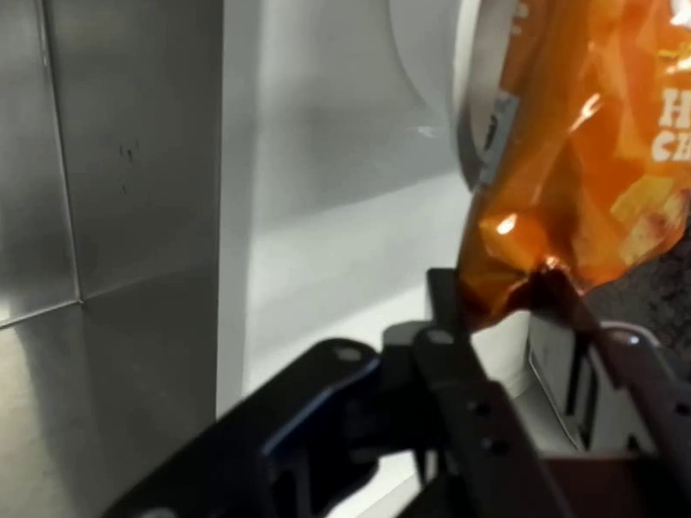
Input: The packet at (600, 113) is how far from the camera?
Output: 5.2 inches
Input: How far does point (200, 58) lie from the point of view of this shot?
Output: 7.7 inches
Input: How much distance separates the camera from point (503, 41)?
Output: 5.3 inches
